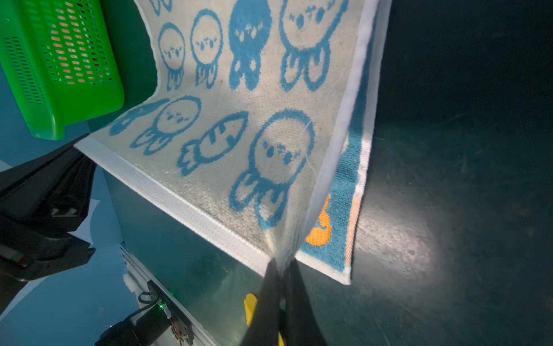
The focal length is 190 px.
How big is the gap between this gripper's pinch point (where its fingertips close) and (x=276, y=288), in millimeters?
22

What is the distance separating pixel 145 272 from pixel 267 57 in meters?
0.640

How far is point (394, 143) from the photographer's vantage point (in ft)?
0.398

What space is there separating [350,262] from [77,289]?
2.811 feet

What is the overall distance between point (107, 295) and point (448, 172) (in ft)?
3.220

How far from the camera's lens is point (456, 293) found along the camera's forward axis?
0.407ft

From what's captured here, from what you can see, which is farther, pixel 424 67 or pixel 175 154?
pixel 175 154

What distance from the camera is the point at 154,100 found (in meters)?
0.202

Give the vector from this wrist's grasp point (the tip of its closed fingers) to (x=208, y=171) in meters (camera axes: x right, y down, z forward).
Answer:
(-0.048, -0.043, 0.041)

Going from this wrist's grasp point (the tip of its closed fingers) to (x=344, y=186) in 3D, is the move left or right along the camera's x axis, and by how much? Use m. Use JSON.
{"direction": "right", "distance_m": 0.051}

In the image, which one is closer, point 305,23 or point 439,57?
point 439,57

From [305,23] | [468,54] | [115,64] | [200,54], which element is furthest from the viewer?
[115,64]

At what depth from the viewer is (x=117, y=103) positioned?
0.318m

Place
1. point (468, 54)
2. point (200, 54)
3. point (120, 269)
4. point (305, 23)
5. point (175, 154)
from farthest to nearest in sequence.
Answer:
point (120, 269)
point (200, 54)
point (175, 154)
point (305, 23)
point (468, 54)

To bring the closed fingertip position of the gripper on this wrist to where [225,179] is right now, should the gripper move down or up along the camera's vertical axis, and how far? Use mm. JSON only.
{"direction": "up", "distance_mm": 38}

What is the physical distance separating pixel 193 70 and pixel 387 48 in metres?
0.165

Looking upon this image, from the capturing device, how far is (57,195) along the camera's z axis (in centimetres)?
16.8

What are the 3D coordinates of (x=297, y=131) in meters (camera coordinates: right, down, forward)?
(0.014, -0.018, 0.133)

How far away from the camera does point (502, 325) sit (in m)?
0.115

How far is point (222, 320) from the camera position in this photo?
0.336 m

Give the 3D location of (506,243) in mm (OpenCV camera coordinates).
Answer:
(123, 43, 104)

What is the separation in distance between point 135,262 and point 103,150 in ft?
1.880

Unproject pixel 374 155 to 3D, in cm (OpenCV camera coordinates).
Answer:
(6.5, -0.3, 13.0)

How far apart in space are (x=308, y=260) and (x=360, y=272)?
4.8 cm

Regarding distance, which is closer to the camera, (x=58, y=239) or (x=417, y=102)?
(x=417, y=102)

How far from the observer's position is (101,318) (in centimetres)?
66.5

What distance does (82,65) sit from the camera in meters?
0.270
